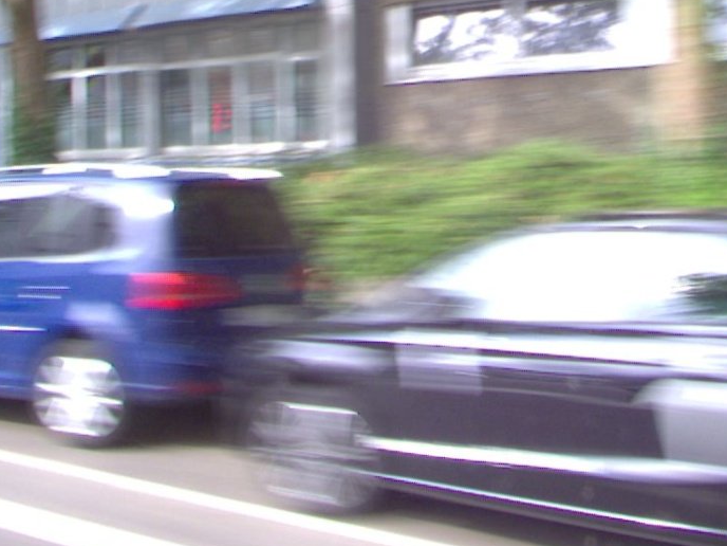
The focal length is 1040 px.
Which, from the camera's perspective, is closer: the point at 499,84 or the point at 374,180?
the point at 374,180

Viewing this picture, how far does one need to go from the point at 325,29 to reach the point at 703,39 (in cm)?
828

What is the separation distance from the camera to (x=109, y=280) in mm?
6416

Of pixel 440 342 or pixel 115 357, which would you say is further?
pixel 115 357

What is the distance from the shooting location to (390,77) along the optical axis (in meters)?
16.4

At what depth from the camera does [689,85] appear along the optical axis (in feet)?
29.8

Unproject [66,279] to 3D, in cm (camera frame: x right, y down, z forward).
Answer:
(-179, 2, 661)

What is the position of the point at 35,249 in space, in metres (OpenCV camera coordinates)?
(-2.04, -0.16, 6.84)

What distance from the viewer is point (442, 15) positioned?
55.6 feet

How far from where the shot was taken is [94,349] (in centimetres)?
649

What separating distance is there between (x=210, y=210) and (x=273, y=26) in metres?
11.1

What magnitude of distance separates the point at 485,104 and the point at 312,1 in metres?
3.14

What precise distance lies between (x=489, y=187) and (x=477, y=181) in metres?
0.15

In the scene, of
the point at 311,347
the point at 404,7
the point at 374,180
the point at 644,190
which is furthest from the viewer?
the point at 404,7

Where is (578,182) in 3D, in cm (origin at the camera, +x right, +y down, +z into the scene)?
(196, -78, 923)

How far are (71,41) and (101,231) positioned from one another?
1451 cm

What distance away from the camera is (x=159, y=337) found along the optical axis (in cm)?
625

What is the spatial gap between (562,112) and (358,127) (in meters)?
3.45

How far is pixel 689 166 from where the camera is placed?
912 cm

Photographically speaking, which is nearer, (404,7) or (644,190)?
(644,190)

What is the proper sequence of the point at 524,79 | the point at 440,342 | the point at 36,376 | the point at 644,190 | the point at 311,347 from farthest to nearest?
1. the point at 524,79
2. the point at 644,190
3. the point at 36,376
4. the point at 311,347
5. the point at 440,342

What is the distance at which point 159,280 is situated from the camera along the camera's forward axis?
20.6ft

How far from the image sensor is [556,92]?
14459mm
